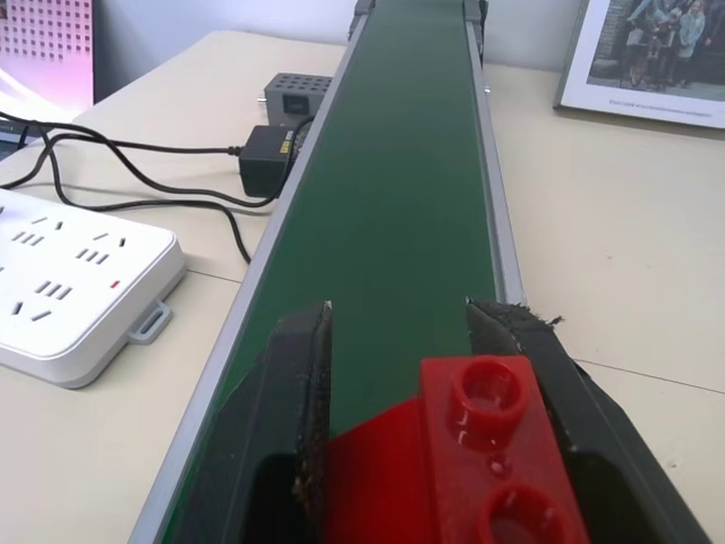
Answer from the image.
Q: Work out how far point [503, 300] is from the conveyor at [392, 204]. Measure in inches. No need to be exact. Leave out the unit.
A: 3
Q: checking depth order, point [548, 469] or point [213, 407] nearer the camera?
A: point [548, 469]
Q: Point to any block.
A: [477, 465]
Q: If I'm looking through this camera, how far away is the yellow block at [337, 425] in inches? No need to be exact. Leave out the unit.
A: not visible
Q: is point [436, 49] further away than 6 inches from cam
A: yes
